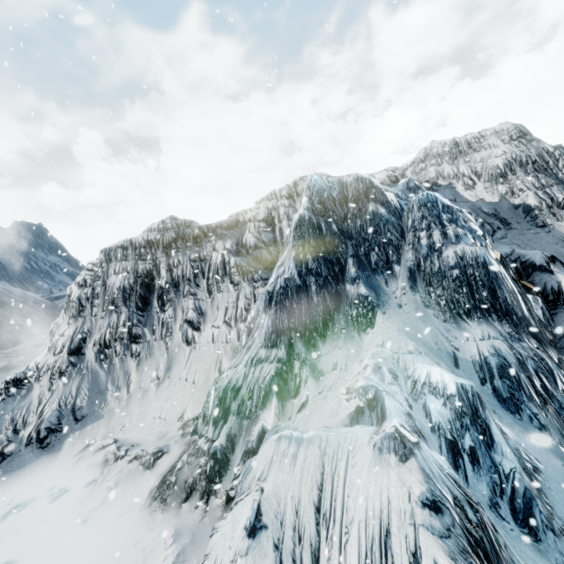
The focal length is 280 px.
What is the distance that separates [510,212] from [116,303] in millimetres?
12229

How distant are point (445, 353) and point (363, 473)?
2945 mm

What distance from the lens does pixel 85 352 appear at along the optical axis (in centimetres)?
831

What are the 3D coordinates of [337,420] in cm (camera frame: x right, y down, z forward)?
(79, 196, 399)

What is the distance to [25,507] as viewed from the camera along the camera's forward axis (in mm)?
5129

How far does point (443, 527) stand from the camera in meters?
2.10

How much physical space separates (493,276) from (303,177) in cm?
919

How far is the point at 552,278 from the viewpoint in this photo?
577 cm

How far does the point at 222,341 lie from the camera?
8109 mm

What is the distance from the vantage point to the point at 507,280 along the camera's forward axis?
538 cm

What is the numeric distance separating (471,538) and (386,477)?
65cm

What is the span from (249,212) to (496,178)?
8847 mm

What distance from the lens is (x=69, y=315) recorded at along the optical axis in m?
9.18

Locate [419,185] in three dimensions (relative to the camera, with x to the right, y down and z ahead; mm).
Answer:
(4444, -3109, 9086)

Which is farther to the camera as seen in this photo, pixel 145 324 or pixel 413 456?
pixel 145 324

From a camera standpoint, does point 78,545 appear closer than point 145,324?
Yes

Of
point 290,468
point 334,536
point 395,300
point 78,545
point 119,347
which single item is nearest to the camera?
point 334,536

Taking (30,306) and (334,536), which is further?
(30,306)

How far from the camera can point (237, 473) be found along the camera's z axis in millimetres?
4340

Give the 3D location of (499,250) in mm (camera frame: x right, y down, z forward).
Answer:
(5245, -755, 6809)

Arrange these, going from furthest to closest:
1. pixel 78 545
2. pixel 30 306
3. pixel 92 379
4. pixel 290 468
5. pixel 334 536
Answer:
pixel 30 306
pixel 92 379
pixel 78 545
pixel 290 468
pixel 334 536

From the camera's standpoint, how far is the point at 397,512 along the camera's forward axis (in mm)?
2238

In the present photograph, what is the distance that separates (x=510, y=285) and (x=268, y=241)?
292 inches
